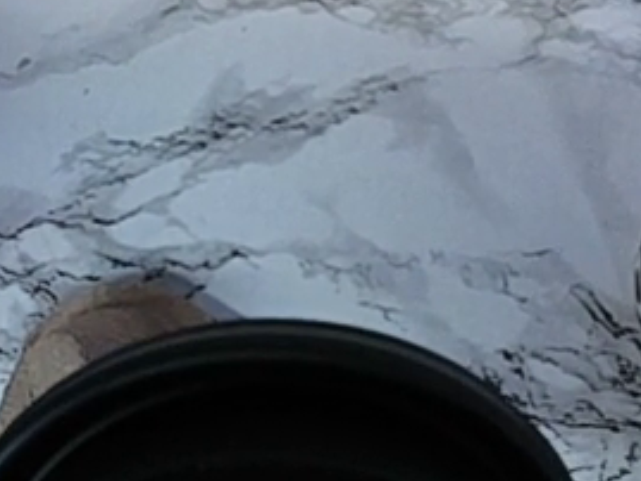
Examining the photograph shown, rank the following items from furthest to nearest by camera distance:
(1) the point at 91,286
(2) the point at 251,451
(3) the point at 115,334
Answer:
1. (1) the point at 91,286
2. (3) the point at 115,334
3. (2) the point at 251,451

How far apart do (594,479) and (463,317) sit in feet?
0.21

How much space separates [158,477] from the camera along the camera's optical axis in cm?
7.7

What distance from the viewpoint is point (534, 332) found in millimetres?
242

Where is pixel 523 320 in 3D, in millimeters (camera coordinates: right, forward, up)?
(61, 244, -24)

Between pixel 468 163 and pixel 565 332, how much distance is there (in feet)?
0.20

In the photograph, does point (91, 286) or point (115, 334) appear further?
point (91, 286)

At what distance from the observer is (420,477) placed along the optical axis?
80 millimetres

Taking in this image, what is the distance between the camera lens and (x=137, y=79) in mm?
291

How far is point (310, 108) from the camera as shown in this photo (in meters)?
0.28

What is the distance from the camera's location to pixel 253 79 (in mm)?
283

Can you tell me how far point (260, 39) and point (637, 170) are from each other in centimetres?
13.7

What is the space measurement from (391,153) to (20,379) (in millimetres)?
136

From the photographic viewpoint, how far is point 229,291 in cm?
26.1

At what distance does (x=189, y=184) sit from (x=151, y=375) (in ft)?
0.63

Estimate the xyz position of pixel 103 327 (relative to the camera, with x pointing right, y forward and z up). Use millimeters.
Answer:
(-63, 231, -25)

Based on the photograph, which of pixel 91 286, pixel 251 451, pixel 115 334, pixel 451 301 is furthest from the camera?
pixel 91 286

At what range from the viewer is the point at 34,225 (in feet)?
0.92

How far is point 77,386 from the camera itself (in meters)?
0.09

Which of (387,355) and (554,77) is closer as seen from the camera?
(387,355)

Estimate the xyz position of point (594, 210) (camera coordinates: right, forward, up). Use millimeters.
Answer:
(86, 250, 10)

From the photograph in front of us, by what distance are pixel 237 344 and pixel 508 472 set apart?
0.04 m

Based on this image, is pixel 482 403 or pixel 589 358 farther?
pixel 589 358
